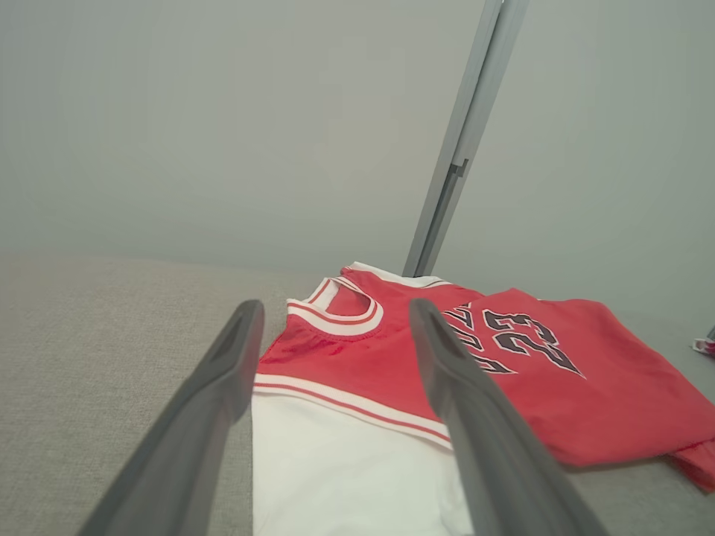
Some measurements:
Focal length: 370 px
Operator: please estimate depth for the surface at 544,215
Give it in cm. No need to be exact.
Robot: 79cm
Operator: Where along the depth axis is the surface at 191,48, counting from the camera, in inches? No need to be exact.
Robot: 21in
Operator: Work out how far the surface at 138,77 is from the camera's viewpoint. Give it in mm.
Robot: 531mm
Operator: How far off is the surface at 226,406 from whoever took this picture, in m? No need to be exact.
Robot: 0.07m
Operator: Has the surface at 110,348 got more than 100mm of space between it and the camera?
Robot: yes
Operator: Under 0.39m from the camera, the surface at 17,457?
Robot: yes
